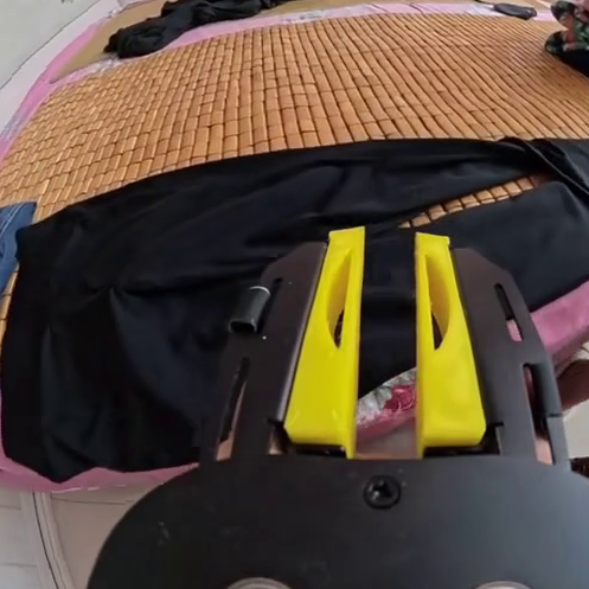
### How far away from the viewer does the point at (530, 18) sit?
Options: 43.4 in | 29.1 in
29.1 in

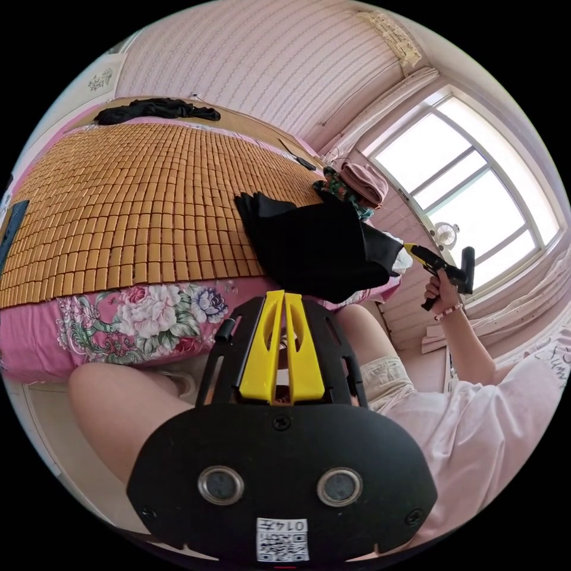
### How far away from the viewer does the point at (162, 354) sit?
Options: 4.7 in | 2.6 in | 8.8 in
8.8 in

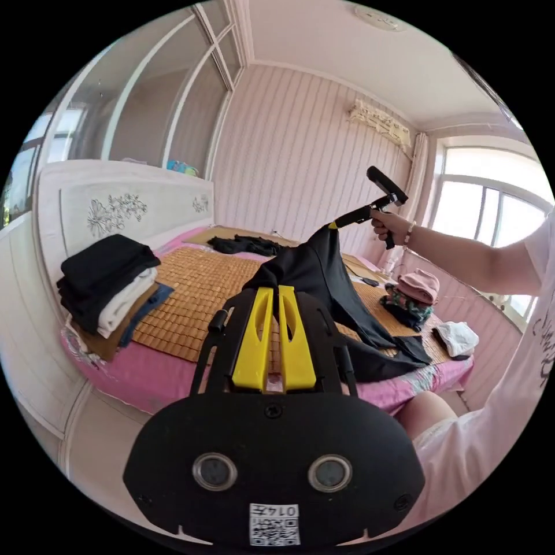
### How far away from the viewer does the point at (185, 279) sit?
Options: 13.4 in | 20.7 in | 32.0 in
32.0 in

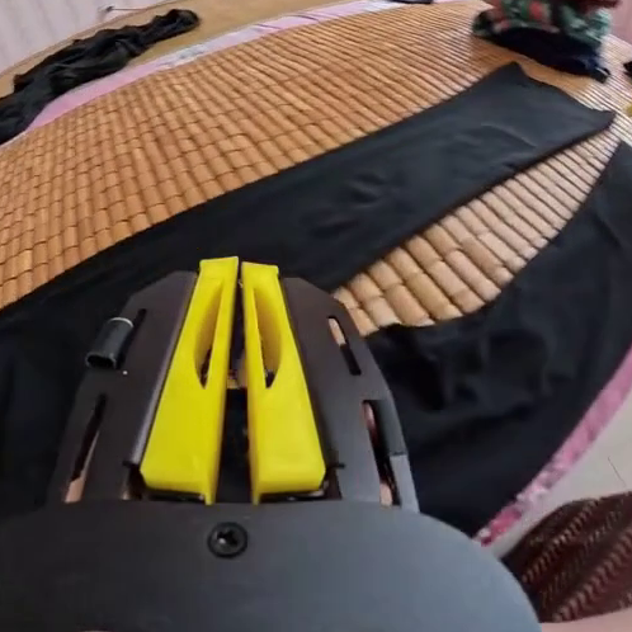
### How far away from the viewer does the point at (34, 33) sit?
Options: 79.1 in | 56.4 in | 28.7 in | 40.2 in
40.2 in

